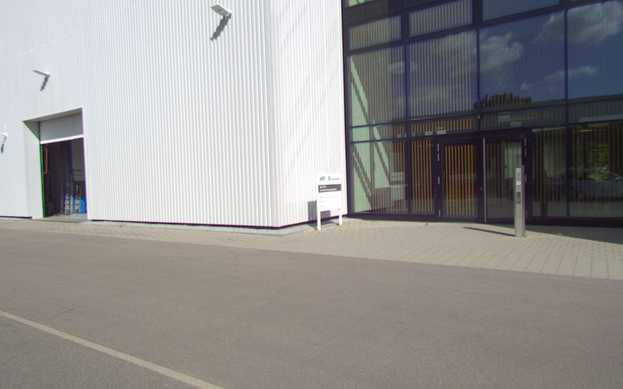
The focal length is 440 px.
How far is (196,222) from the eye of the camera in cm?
1320

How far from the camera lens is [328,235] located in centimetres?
1081

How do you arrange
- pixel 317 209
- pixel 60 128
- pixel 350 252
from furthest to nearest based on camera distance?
1. pixel 60 128
2. pixel 317 209
3. pixel 350 252

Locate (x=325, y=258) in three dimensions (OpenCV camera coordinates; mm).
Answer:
(245, 1110, 7839)

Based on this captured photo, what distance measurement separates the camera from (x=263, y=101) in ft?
38.0

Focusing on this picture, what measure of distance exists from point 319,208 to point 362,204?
3.45 m

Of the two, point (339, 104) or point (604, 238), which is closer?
point (604, 238)

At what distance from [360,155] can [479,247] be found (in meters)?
7.74

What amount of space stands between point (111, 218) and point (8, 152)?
8772mm

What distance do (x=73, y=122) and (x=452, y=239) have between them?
16.3 m

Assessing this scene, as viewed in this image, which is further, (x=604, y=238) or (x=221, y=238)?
(x=221, y=238)

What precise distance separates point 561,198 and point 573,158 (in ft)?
3.37

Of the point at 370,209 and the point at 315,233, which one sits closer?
the point at 315,233

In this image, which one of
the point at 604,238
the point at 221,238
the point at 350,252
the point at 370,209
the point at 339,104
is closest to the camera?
the point at 350,252

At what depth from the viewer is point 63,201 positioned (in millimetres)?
23145

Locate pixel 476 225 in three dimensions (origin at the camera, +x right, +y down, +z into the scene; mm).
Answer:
(4417, 812, 11833)

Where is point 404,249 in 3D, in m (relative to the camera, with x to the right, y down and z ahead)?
(1.79, 1.03, 8.50)

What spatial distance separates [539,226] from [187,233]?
9374 mm

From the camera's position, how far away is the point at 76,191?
2397 cm

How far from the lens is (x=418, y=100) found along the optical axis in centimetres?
1323

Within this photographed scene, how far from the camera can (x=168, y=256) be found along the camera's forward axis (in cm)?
879

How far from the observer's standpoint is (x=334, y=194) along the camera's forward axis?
12339mm

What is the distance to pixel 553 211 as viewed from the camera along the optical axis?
11428 mm
